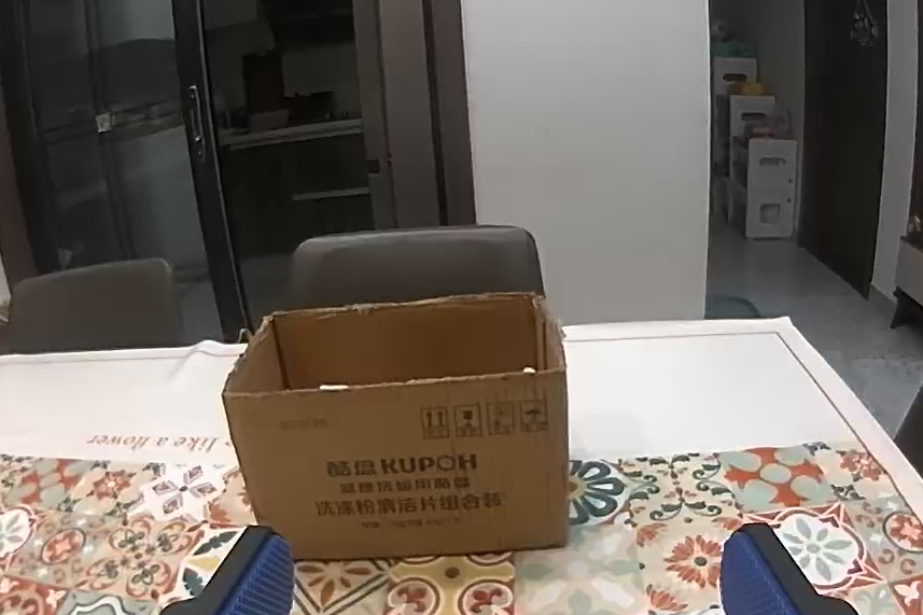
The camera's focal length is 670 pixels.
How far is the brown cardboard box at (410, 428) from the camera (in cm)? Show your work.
Physical size ~ 22.7 cm
Edges: (234, 442), (566, 417)
Apparent size = sqrt((566 - 234)**2 + (442 - 417)**2) = 333 px
Distance = focal length * physical size / apparent size = 670 * 22.7 / 333 = 45.7 cm
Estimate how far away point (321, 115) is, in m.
3.65
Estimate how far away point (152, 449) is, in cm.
63.8
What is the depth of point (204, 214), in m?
1.73
